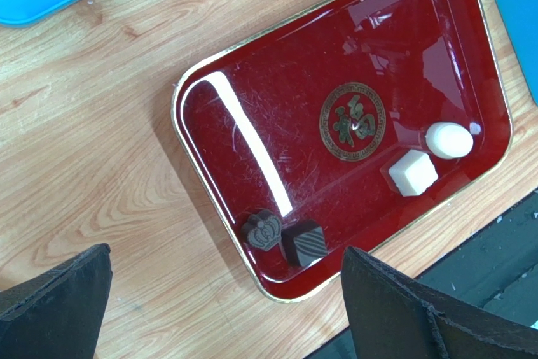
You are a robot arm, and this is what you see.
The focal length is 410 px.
Question: Does the white cube seen at (413, 173) lie within pixel columns 0 to width / 2?
Answer: no

Question: Answer false or true: in the wrist camera view, the gripper is to the right of the dark cube seen at (303, 243).
Answer: false

Question: Would turning the camera to the left make the white cube seen at (413, 173) drift toward the edge of the frame?
Answer: yes

